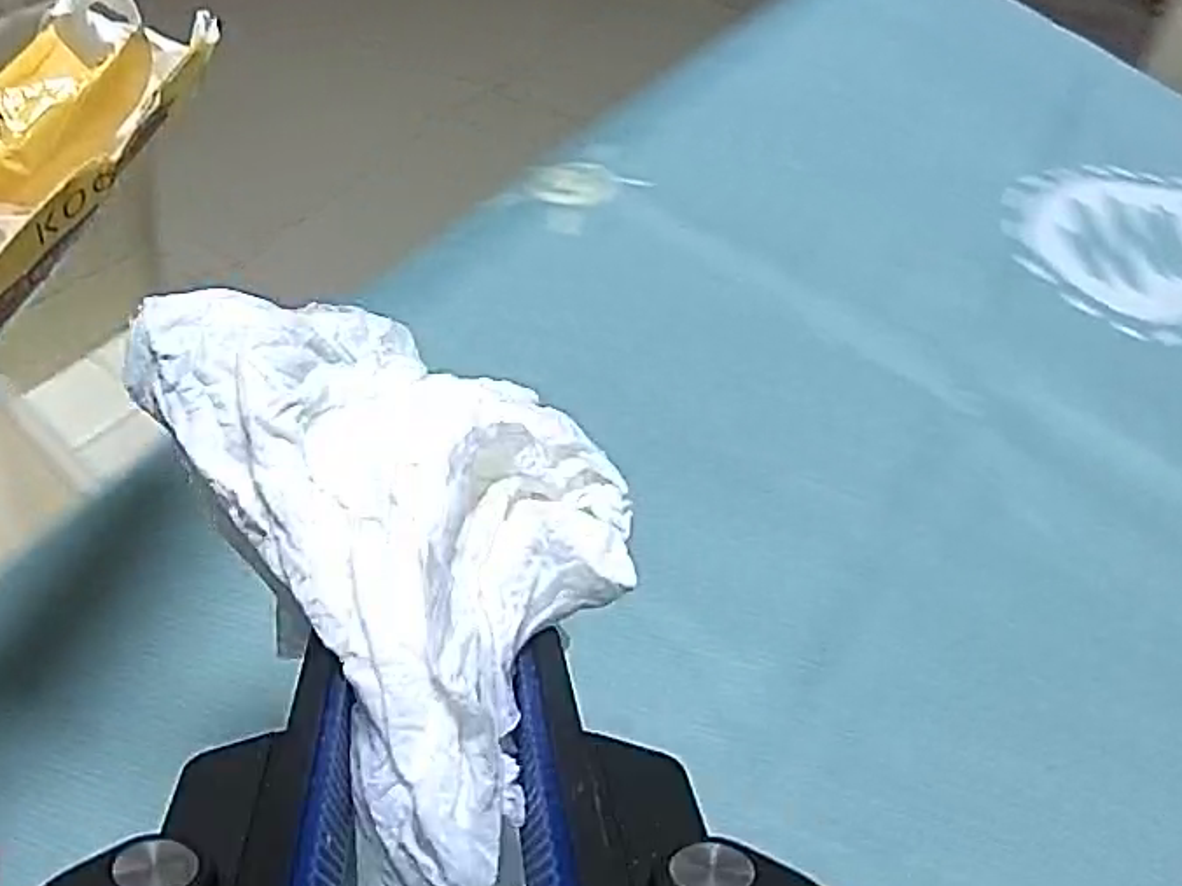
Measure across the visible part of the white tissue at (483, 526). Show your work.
Physical size: about 3.6 cm
Endpoints: (299, 609), (612, 468)
Apparent size = sqrt((612 - 299)^2 + (609 - 468)^2) = 343 px
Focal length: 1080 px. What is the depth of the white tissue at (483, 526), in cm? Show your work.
Distance from the camera = focal length * physical size / apparent size = 1080 * 3.6 / 343 = 11.3 cm
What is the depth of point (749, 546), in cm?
23.5
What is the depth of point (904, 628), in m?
0.22
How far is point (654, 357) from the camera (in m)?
0.27
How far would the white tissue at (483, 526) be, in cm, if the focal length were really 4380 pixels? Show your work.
Distance from the camera = focal length * physical size / apparent size = 4380 * 3.6 / 343 = 46.0 cm
